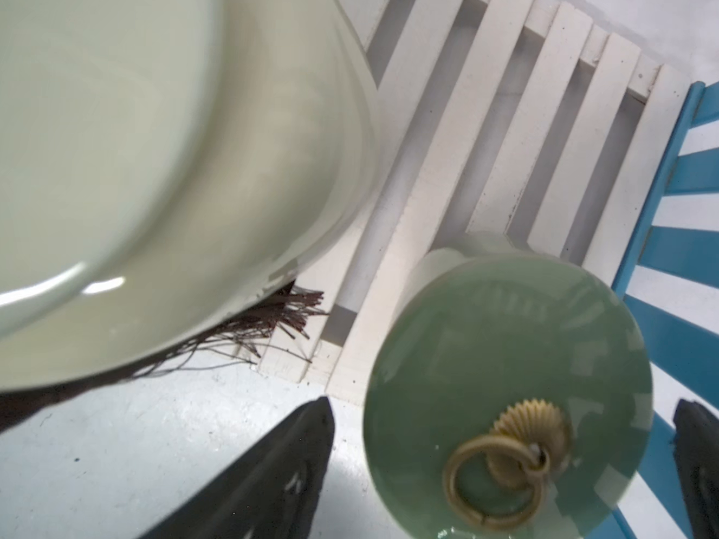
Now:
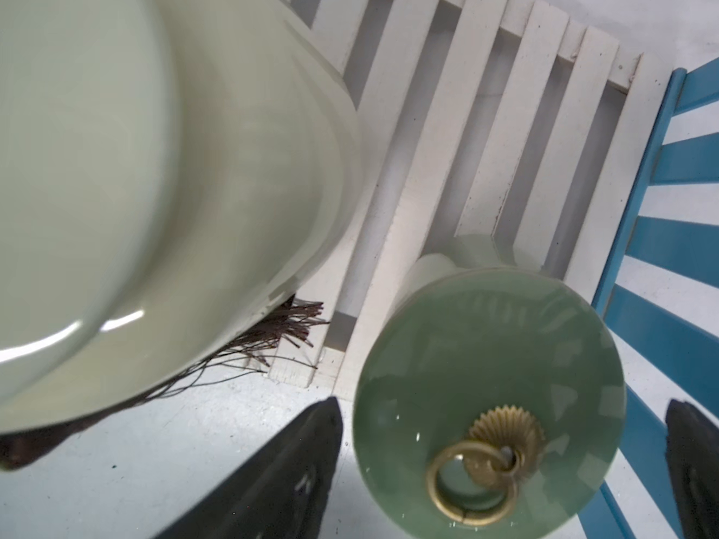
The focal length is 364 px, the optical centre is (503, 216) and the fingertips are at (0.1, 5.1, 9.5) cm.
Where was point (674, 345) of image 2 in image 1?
[695, 354]
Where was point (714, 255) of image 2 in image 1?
out of view
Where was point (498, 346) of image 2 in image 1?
[523, 337]
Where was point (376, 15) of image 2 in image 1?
[401, 3]
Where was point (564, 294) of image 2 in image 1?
[592, 285]
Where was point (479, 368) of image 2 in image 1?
[503, 359]
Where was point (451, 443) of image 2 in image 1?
[475, 437]
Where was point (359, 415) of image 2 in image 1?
[371, 405]
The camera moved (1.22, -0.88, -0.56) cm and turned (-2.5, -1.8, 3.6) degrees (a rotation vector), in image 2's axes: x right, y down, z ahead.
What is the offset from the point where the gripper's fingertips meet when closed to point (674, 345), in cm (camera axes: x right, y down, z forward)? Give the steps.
Same point in image 1: (695, 354)
Lens distortion: small
Without the rotation = (695, 354) rotated by (2.5, 1.8, -3.6) degrees = (715, 326)
Parallax in x = 715 - 674 = 41 px
Pixels from centre = 715 - 503 = 212 px
Depth = (focal length · move right - pixels from centre · move ahead) / parallax = (364 · 1.22 - 212 · (-0.56)) / 41 = (444.08 - (-118.72)) / 41 = 562.8 / 41 = 13.7 cm
Right of the camera ≈ 6.4 cm
Down from the camera ≈ 4.5 cm
From the fingertips = (right, down, depth) - fingertips = (6.4, 4.5, 13.7) - (0.1, 5.1, 9.5) = (6.3, -0.6, 4.2) cm
Is that point where the fingertips would close? no
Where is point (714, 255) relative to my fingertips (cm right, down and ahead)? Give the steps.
Same point in image 1: out of view, so can't triangulate
Estimated depth ≈ 13.5 cm
Right of the camera = (x - centre x) · depth / focal length = (714 - 503) · 13.5 / 364 = 7.8 cm
Down from the camera = (y - centre y) · depth / focal length = (255 - 216) · 13.5 / 364 = 1.4 cm
From the fingertips = (right, down, depth) - fingertips = (7.8, 1.4, 13.5) - (0.1, 5.1, 9.5) = (7.7, -3.7, 4.0) cm
Is that point where the fingertips would close? no
